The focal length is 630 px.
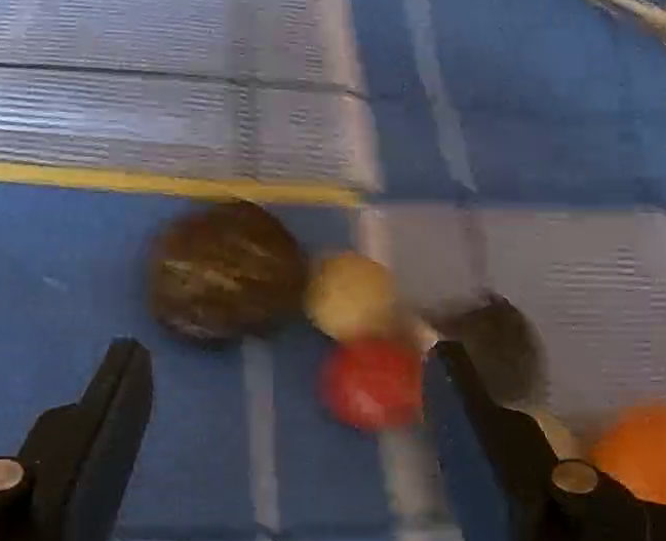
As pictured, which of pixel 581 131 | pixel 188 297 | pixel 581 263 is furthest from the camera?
pixel 581 131

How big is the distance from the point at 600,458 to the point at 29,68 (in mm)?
230

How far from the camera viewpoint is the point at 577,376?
0.656 feet

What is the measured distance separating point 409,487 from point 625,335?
10.0cm

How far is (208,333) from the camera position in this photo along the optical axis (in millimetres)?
164

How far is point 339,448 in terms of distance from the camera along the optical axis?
0.566 feet

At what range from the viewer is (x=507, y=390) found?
0.162 m

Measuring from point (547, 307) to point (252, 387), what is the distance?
10.4 centimetres

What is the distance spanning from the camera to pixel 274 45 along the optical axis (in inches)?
9.26

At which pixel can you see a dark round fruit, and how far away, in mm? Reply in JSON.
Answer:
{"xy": [226, 290], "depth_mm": 164}

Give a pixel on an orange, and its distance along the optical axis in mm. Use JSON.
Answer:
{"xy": [652, 452], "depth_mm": 155}

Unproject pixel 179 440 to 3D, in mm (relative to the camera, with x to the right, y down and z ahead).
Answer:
(-40, 47, 162)

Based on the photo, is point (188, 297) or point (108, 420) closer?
point (108, 420)

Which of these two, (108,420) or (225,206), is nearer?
(108,420)

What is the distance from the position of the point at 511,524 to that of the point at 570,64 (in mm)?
238

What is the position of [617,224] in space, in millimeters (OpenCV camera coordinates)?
(114, -16, 235)

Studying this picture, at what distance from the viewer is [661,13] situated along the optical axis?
0.293m

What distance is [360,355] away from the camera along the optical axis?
0.166 meters

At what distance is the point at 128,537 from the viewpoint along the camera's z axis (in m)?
0.146
